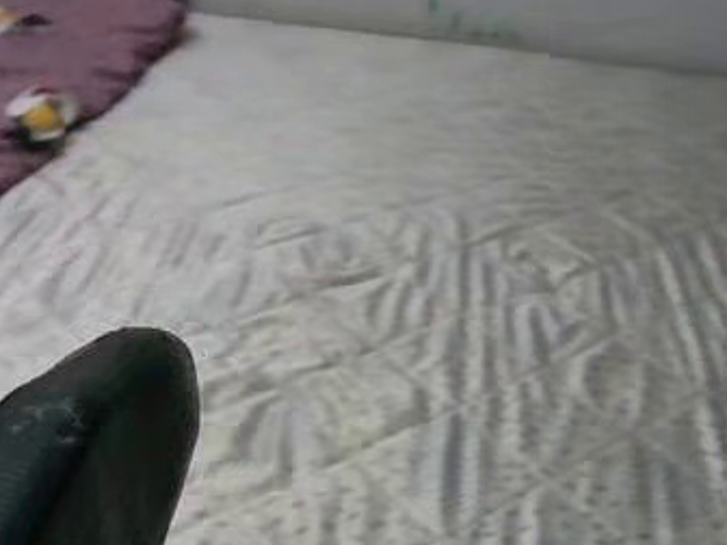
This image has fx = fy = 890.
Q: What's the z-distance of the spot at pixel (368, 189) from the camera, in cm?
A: 94.9 cm
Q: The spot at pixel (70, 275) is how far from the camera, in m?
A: 0.783 m
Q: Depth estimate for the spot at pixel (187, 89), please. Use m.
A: 1.146 m
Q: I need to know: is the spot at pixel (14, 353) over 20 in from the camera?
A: yes
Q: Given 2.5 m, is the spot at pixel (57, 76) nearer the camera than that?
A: yes
